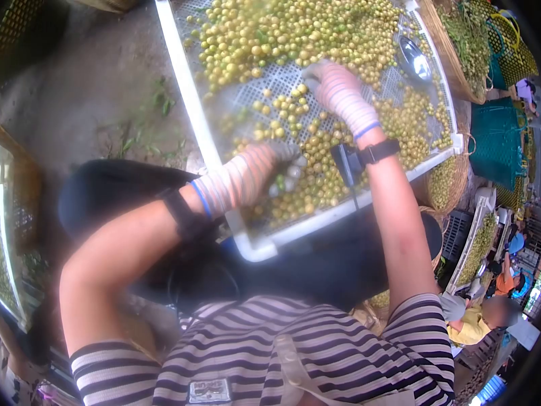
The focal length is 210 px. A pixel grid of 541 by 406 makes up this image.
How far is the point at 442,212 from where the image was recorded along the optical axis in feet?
2.360

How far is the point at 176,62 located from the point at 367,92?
1.331 ft

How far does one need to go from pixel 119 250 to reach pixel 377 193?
0.344 meters

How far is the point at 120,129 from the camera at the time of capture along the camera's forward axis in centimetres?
49.2

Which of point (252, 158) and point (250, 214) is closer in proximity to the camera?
point (252, 158)

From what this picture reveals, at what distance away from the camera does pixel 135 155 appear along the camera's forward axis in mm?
537

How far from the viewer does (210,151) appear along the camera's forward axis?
30.6 cm

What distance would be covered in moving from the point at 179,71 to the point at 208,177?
19.8 centimetres

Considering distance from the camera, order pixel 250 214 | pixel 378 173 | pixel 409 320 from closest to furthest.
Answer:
pixel 409 320 < pixel 378 173 < pixel 250 214

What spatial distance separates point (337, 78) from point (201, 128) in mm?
228

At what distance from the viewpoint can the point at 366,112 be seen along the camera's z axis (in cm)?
27.3

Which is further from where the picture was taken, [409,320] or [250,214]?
[250,214]

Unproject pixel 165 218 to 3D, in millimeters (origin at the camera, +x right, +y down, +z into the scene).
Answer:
(-111, 17, 202)

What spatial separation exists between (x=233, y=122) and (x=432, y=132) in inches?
24.18

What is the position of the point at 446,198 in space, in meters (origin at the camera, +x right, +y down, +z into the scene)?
(0.880, -0.017, 0.759)

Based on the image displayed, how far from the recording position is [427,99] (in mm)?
458

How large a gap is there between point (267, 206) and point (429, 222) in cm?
35.4

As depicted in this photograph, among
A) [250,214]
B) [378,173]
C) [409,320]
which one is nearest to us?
[409,320]

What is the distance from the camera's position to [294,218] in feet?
1.284

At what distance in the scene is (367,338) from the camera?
0.634 feet

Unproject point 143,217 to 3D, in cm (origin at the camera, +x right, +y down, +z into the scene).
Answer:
(-13.3, 1.6, 19.1)

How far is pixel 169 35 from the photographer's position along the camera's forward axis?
0.237m
